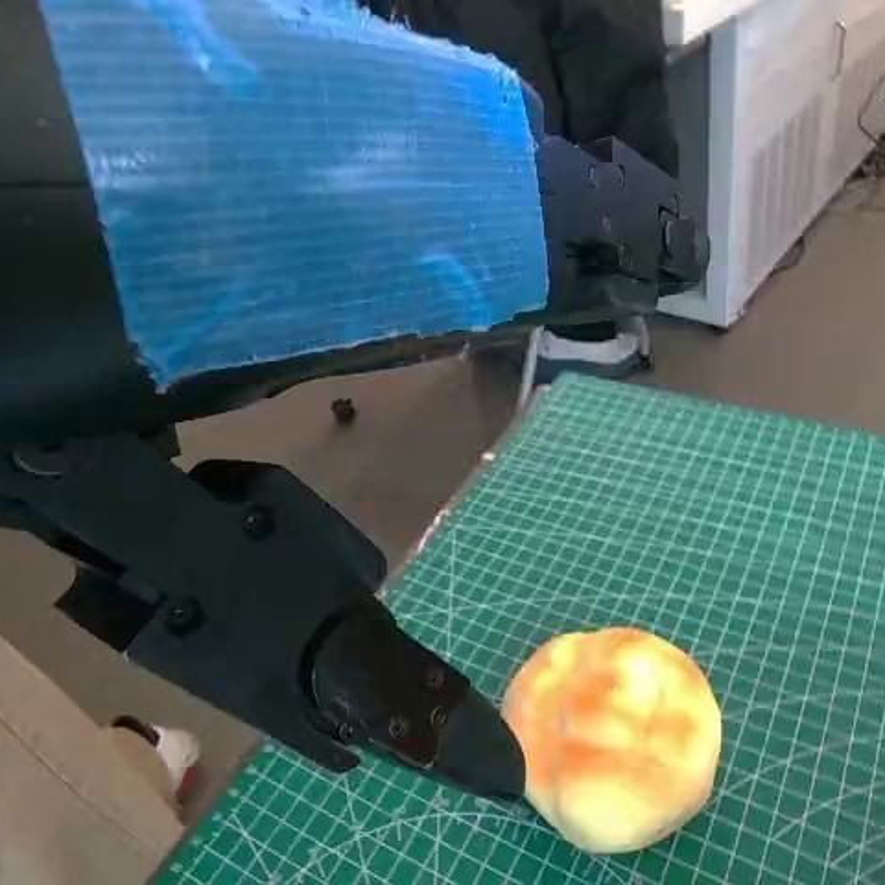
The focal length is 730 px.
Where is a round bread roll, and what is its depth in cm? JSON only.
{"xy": [613, 734], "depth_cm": 23.8}
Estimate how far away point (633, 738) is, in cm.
23.8
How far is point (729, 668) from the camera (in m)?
0.304
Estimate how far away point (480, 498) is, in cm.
39.6
